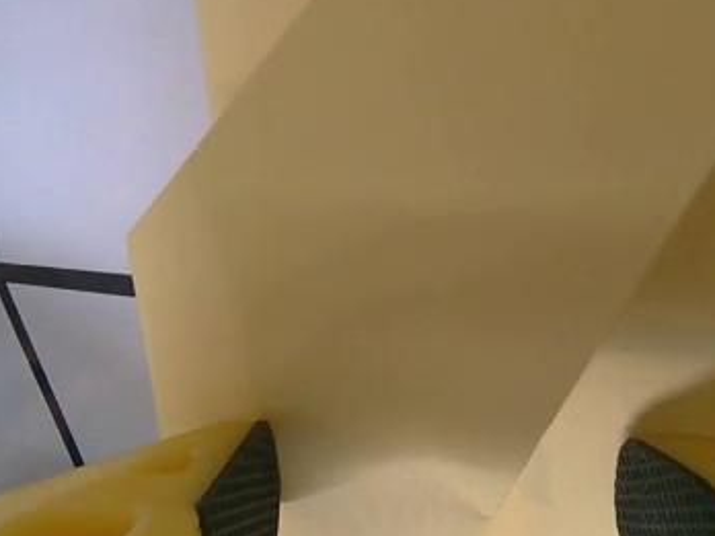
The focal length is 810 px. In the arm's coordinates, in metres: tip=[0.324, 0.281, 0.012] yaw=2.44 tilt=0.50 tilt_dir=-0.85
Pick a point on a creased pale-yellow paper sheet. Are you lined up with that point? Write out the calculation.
Creased pale-yellow paper sheet: pixel (414, 222)
Going straight down, the gripper lands at: (473, 447)
Offset right in the picture ≈ -0.006 m
Offset up in the picture ≈ 0.027 m
Picture right, in the arm's axes = (cos(yaw), sin(yaw)) = (cos(2.44), sin(2.44)) = (-0.764, 0.645)
Picture up, in the arm's axes = (-sin(yaw), cos(yaw)) = (-0.645, -0.764)
Move = offset right × picture right + offset up × picture up = -0.006 × (-0.764, 0.645) + 0.027 × (-0.645, -0.764) = (-0.013, -0.024) m
New position = tip + move = (0.324, 0.281) + (-0.013, -0.024) = (0.311, 0.257) m
Distance to move = √((-0.013)² + (-0.024)²) = 0.027 m
Lined up (within 0.02 m)? 0.027 ≥ 0.02, so no
